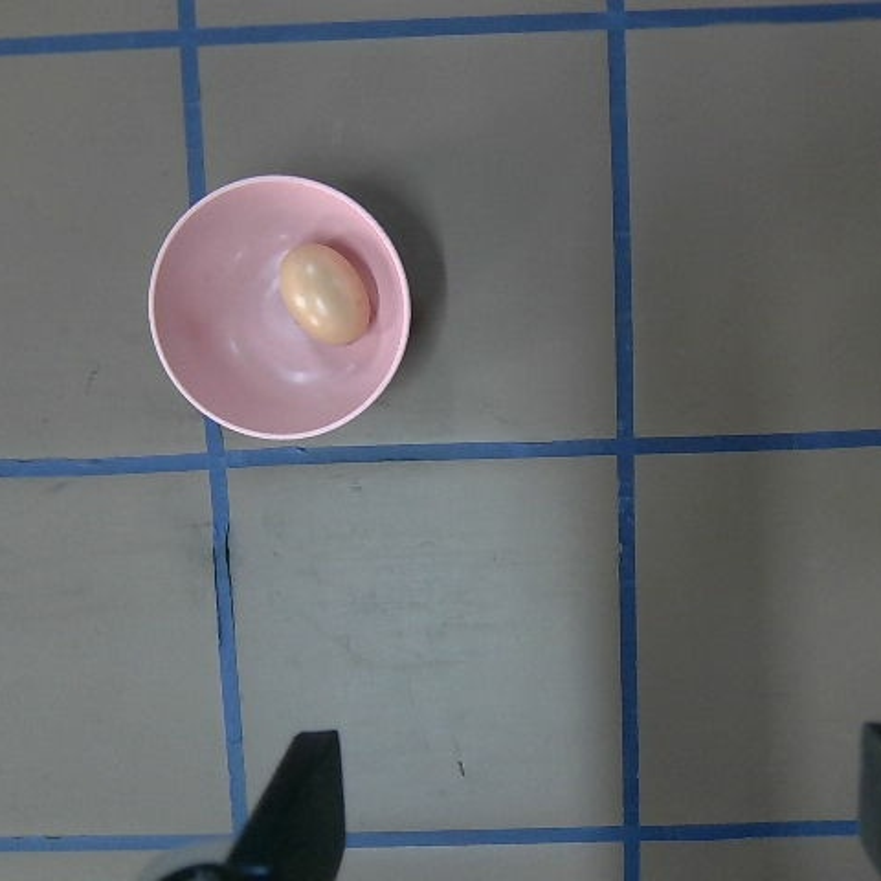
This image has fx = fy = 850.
1. Suppose I mirror this picture across its horizontal axis. Would the small pink bowl at (235, 353) then appear on the right or left? Format: JSON
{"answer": "left"}
2. To close the horizontal gap between the tan egg at (322, 285) and the gripper by moving only the gripper, should it be shifted right or left? Format: JSON
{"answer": "left"}
3. With x increasing rightward, is the step dx from the image centre to the small pink bowl at (235, 353) positive? Format: JSON
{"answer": "no"}
